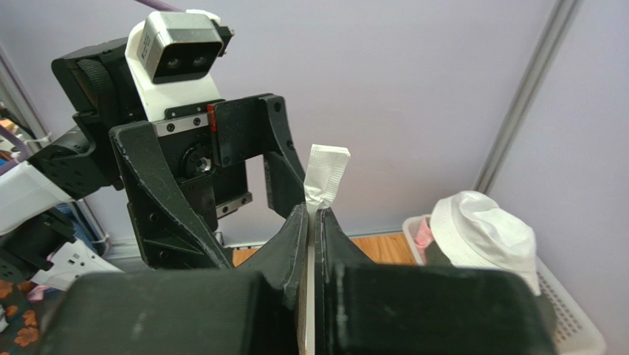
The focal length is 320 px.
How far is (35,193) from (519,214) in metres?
0.903

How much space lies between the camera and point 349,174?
789mm

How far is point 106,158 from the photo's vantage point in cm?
29.2

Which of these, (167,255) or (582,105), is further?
(582,105)

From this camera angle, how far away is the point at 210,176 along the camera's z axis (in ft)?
0.797

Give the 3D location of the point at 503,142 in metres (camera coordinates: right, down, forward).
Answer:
(0.472, -0.080, 0.774)

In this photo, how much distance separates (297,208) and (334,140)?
59.6 centimetres

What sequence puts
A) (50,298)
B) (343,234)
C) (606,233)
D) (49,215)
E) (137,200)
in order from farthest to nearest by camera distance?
(50,298) → (606,233) → (49,215) → (137,200) → (343,234)

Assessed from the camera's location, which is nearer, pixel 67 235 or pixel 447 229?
pixel 67 235

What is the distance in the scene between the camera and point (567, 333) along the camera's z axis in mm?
603

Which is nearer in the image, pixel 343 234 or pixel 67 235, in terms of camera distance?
pixel 343 234

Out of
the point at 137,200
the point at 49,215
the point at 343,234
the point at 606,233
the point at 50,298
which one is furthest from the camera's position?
the point at 50,298

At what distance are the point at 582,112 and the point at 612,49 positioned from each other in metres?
0.110

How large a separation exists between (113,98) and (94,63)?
29 mm

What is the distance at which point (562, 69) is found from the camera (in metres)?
0.618

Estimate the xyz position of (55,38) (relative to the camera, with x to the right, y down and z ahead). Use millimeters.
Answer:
(-432, -232, 534)

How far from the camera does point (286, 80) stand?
2.068 feet

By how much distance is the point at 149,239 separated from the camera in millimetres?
208

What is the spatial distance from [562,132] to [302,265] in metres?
0.753

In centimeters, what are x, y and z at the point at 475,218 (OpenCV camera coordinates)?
(34.5, 9.1, 66.3)

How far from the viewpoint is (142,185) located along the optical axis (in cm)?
18.4

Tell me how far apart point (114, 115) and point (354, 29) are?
0.463 m

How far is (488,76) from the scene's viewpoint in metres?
0.682
